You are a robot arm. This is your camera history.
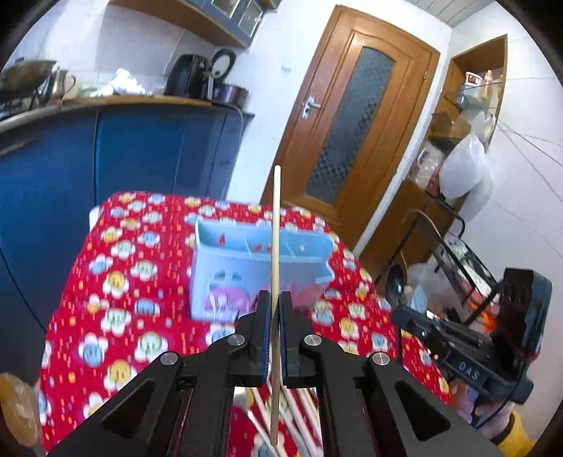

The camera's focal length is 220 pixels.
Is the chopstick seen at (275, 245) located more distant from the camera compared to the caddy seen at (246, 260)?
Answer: No
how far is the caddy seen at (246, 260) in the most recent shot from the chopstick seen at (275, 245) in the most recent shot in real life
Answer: 3.6 in
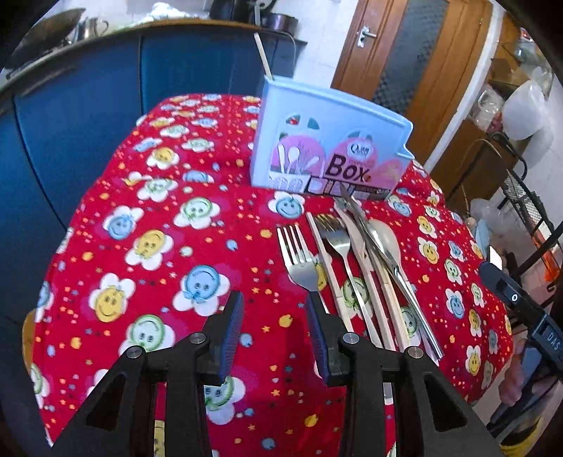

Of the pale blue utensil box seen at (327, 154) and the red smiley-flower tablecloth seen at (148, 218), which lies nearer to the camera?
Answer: The red smiley-flower tablecloth
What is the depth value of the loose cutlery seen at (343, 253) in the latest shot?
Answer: 7.0 in
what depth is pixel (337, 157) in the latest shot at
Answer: 7.9 in
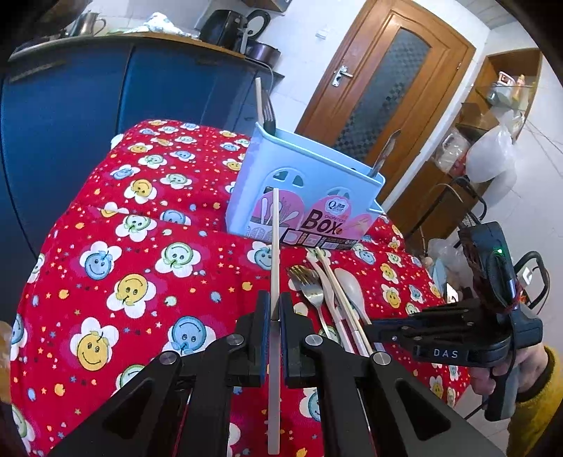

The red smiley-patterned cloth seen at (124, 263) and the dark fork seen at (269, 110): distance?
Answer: 7.7 in
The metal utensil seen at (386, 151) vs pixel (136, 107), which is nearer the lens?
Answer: The metal utensil seen at (386, 151)
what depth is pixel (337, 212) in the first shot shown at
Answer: 64.4 in
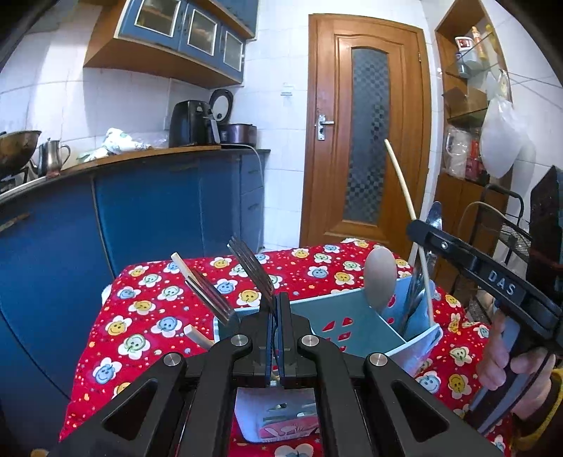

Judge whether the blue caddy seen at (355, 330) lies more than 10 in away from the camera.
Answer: No
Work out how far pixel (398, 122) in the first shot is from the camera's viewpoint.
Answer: 47.2 in
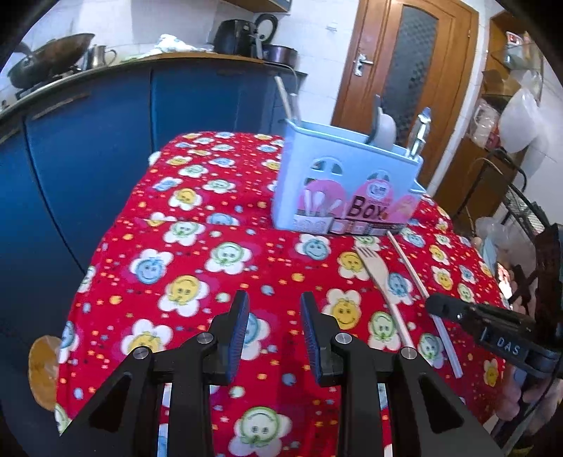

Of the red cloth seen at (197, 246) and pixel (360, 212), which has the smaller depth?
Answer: The red cloth seen at (197, 246)
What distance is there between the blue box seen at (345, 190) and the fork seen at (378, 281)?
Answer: 3.8 in
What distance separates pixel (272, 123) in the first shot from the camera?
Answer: 56.2 in
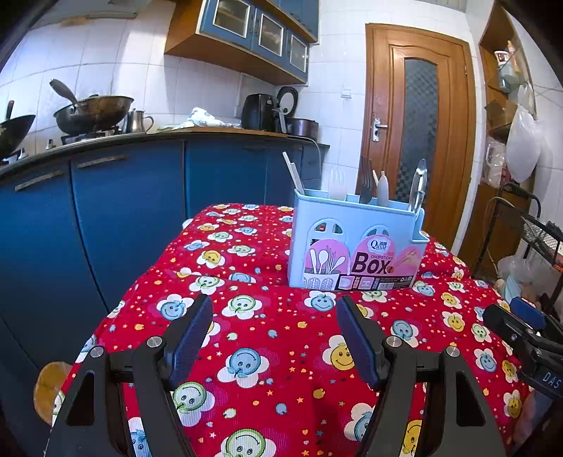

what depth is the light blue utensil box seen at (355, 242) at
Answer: 9.2 in
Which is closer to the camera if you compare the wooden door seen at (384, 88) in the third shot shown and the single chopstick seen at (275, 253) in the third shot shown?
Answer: The single chopstick
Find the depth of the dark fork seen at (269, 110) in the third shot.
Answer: 7.4 in
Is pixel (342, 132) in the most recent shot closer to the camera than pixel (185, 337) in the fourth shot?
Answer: No
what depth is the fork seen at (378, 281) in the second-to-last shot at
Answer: 7.6 in
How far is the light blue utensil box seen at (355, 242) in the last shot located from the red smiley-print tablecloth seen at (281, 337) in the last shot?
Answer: 5.1 in
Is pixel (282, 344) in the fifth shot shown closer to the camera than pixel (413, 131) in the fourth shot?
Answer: Yes
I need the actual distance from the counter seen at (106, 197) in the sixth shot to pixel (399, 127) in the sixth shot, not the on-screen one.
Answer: 65.5 in
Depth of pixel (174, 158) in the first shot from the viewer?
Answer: 33.9 in
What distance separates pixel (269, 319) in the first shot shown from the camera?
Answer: 3.8 in
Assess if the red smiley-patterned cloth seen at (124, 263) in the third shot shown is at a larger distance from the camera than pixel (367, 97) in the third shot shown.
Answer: No
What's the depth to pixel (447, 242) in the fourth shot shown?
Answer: 4.7 in
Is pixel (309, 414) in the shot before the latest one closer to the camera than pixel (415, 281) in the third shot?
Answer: Yes
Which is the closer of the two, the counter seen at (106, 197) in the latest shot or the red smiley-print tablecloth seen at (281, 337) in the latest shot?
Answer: The red smiley-print tablecloth
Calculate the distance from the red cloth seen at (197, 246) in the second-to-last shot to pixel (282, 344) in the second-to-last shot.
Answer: 4.6 in
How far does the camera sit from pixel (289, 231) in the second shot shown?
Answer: 7.5 in
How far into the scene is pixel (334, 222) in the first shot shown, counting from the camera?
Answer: 66.0 in
